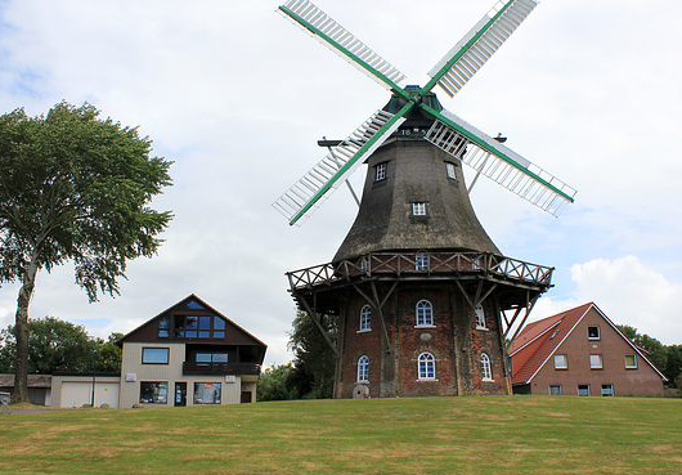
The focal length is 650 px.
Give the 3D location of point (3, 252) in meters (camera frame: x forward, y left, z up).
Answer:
(35.34, 18.43, -0.84)

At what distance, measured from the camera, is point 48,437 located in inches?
688

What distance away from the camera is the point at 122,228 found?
3218cm

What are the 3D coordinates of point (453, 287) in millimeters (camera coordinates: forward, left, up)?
(28634, -4928, -2192)

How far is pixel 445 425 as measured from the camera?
18.8 metres

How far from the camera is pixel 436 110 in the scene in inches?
1251

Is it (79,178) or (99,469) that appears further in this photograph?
(79,178)

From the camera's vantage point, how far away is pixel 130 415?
2206 cm

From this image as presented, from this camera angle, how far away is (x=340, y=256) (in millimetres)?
30796

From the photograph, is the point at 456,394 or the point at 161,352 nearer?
the point at 456,394

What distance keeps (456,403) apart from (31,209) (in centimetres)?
2254

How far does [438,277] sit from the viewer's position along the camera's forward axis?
27251mm

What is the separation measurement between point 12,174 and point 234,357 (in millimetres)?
19385

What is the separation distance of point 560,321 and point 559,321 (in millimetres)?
285

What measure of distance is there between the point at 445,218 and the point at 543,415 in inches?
442

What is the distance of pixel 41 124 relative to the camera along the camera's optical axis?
99.6ft

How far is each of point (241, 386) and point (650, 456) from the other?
3338 centimetres

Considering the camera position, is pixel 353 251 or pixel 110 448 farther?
pixel 353 251

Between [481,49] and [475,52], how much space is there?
427mm

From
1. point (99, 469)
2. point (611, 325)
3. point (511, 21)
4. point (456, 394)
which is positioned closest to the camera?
point (99, 469)

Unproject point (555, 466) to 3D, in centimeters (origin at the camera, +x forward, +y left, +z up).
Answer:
(1427, -463, -495)

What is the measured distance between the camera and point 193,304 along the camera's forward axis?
43656mm

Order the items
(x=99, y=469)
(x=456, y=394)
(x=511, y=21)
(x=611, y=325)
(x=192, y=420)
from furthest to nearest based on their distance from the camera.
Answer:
(x=611, y=325) > (x=511, y=21) > (x=456, y=394) > (x=192, y=420) > (x=99, y=469)
